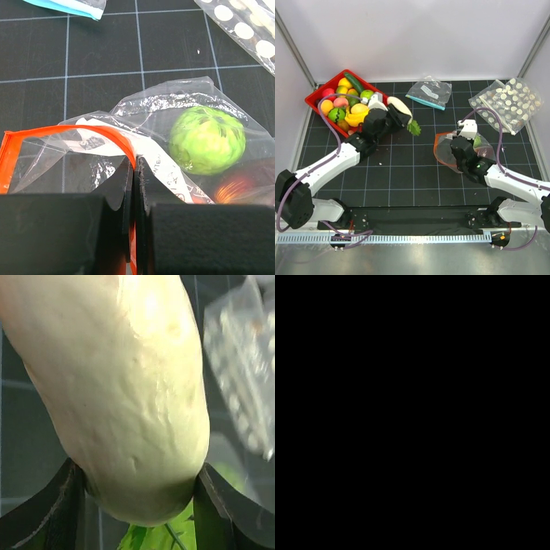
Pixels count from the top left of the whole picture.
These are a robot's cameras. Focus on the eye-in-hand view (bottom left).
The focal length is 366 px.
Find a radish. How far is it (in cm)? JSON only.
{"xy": [105, 359], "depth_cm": 9.6}
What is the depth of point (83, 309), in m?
0.090
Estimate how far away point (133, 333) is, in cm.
9.5
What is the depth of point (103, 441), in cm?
11.2
